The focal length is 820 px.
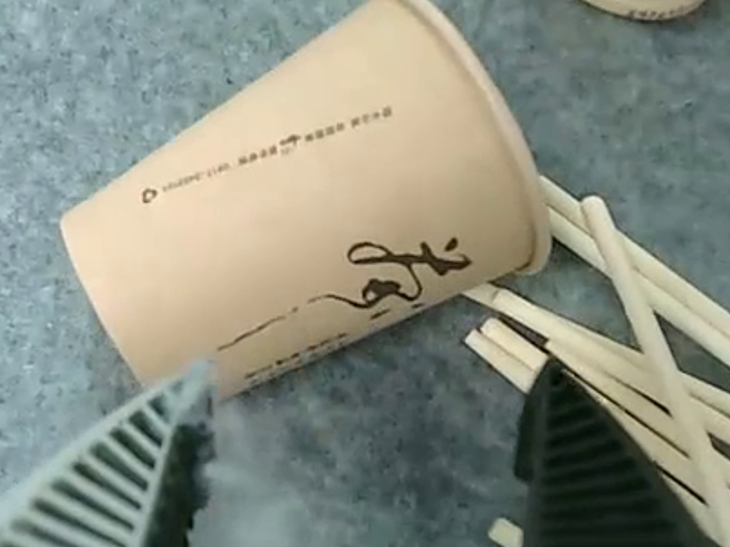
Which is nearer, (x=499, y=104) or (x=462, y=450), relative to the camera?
(x=499, y=104)

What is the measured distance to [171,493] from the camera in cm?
10.2

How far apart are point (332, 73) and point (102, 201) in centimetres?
4.8

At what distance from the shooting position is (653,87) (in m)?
0.206

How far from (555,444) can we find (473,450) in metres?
0.083

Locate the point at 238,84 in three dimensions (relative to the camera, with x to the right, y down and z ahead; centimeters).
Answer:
(-3.0, -4.5, 19.4)

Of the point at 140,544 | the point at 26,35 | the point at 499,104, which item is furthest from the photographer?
the point at 26,35

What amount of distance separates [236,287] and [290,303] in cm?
1.0

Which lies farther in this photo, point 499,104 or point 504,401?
point 504,401

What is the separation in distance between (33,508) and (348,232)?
69mm

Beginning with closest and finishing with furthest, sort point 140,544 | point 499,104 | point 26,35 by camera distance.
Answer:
point 140,544
point 499,104
point 26,35

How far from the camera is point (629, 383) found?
0.189 metres

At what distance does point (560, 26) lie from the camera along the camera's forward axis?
0.205m

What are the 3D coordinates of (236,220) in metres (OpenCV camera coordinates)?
(-0.022, -0.009, 0.138)

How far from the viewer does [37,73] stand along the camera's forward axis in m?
0.188

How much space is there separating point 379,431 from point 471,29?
9.9 centimetres

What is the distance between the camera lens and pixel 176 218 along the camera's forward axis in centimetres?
13.9

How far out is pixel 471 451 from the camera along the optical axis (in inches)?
7.44

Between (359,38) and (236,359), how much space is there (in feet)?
0.200

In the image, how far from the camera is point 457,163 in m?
0.139

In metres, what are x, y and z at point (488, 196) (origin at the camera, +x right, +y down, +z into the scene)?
(0.021, -0.013, 0.142)

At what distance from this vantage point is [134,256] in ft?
0.454

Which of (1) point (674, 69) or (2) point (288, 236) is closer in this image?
(2) point (288, 236)
